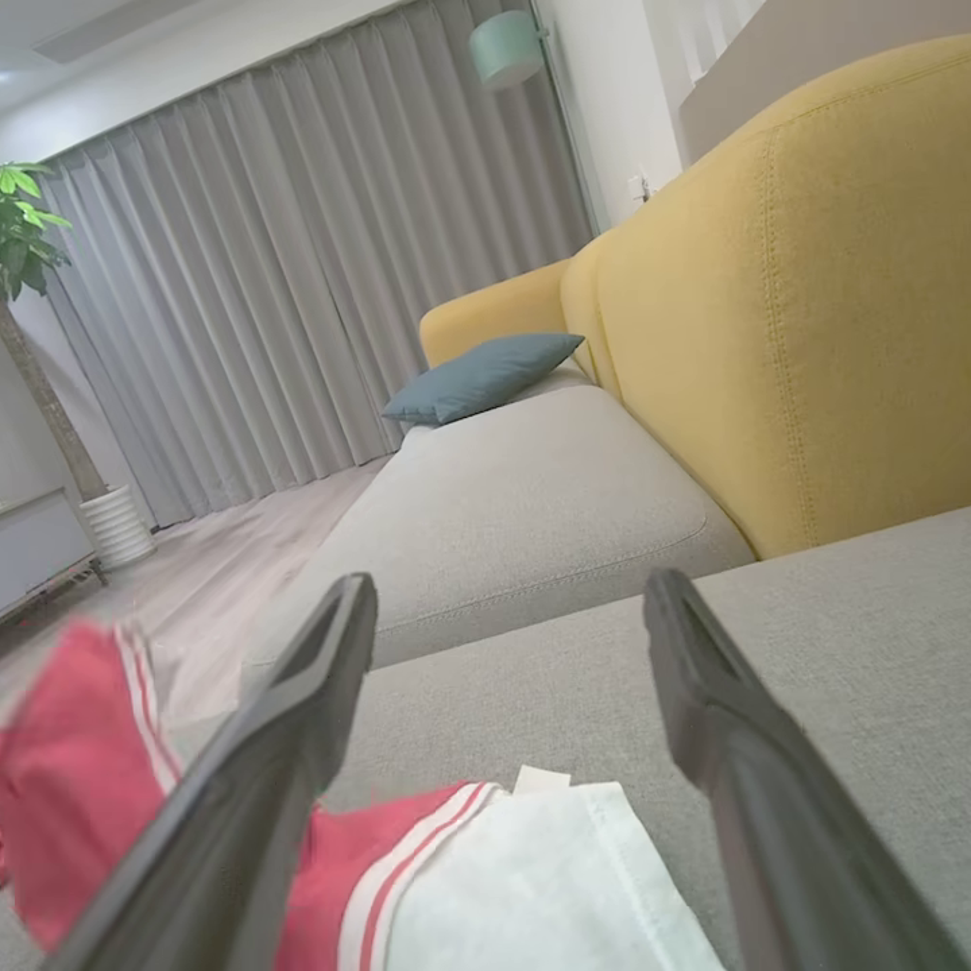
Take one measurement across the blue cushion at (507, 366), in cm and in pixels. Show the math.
Real size ≈ 52.0 cm
Edge pixels: (398, 420), (570, 335)
Size in the image = sqrt((570 - 398)^2 + (420 - 335)^2) = 192 px
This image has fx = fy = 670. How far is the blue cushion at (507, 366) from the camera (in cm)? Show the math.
Depth = focal length * real size / size in the image = 670 * 52.0 / 192 = 181.5 cm
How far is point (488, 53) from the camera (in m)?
2.79
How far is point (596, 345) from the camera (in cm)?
173.4
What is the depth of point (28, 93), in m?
3.36
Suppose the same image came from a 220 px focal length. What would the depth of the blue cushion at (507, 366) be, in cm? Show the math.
Depth = focal length * real size / size in the image = 220 * 52.0 / 192 = 59.6 cm
